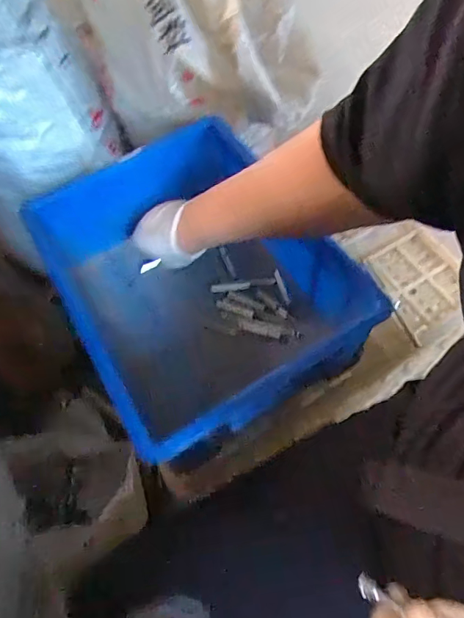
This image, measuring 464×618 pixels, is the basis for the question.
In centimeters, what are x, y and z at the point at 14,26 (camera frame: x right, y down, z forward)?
(-27.3, -35.4, 57.4)

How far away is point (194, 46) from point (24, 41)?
9.01 inches

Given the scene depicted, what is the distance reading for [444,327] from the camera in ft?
1.800

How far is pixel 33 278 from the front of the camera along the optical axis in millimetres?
666

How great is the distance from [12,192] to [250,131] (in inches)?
14.48

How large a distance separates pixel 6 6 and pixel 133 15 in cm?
15.5

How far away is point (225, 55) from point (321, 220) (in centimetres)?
30.5

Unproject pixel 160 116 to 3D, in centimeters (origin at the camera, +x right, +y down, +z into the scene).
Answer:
(-10.6, -28.6, 68.2)

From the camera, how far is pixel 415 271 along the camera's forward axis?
1.951ft

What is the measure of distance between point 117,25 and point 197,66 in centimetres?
10.6

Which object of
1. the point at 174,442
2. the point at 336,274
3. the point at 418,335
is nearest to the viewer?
the point at 174,442

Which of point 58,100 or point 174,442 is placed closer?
point 174,442

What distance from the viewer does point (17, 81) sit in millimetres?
602

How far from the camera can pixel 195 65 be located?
0.565m

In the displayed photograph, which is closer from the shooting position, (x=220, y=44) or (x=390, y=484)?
(x=390, y=484)

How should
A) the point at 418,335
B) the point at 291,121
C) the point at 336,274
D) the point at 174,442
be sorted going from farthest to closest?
the point at 291,121 > the point at 418,335 > the point at 336,274 > the point at 174,442

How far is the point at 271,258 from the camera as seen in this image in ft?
1.893

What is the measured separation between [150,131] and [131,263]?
0.917ft

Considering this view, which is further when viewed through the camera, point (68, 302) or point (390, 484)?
point (68, 302)

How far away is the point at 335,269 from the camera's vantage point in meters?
0.471

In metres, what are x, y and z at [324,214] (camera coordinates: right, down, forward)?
(0.078, -0.080, 0.390)

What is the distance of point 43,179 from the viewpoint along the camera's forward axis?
685 millimetres

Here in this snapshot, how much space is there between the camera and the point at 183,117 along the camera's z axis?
68.1 cm
